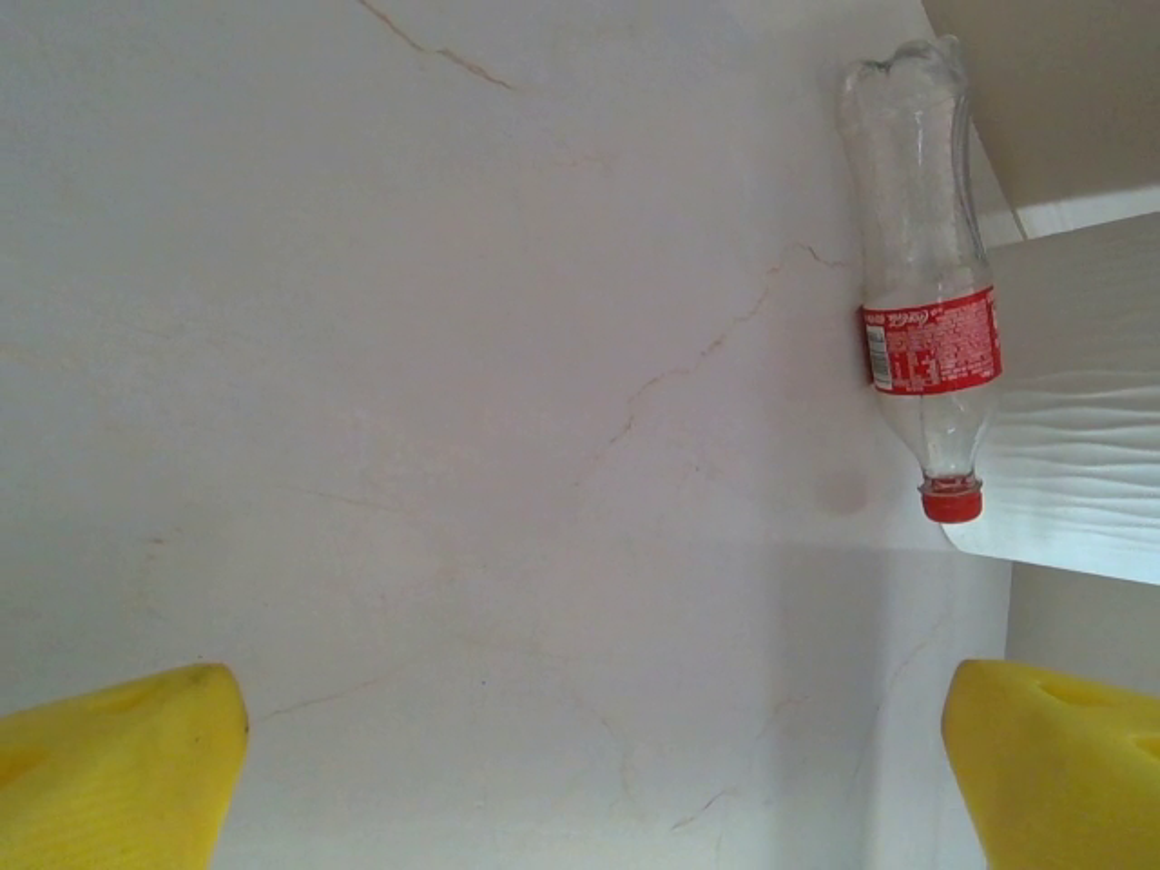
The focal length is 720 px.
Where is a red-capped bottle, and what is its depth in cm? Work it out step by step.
Position in the image: (930, 343)
Opposite edges: (898, 53), (954, 523)
Span in the image = sqrt((954 - 898)**2 + (523 - 53)**2) = 473 px
Real span ~ 22.8 cm
Distance = focal length * real span / span in the image = 720 * 22.8 / 473 = 34.7 cm
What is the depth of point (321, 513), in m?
0.160
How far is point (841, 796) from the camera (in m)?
0.365
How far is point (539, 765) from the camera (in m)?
0.209
